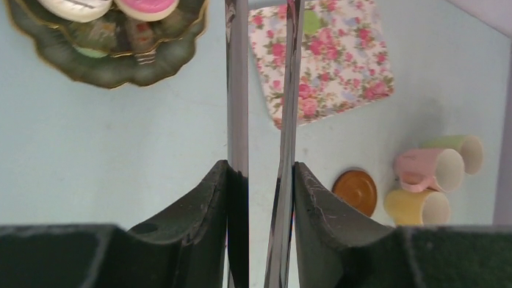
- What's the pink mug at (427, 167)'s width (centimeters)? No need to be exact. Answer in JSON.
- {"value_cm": 8}
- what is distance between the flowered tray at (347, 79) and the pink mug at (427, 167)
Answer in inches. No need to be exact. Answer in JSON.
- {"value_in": 9}
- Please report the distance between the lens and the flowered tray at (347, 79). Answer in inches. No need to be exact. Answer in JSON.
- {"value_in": 25}
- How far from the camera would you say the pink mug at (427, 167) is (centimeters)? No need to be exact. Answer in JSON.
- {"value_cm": 58}
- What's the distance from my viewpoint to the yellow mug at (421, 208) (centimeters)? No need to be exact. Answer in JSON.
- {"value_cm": 57}
